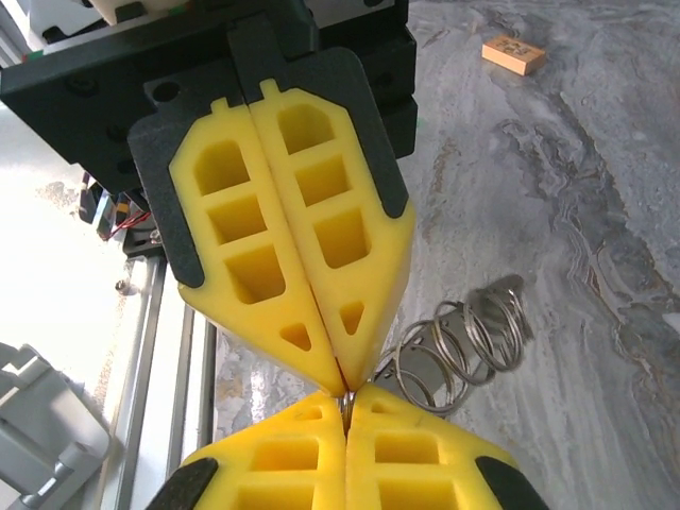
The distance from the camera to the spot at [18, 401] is 27.2 centimetres.
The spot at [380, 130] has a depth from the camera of 8.8 centimetres.
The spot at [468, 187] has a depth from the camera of 34.3 centimetres.
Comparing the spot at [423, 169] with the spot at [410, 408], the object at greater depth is the spot at [423, 169].
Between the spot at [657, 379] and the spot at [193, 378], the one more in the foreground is the spot at [657, 379].
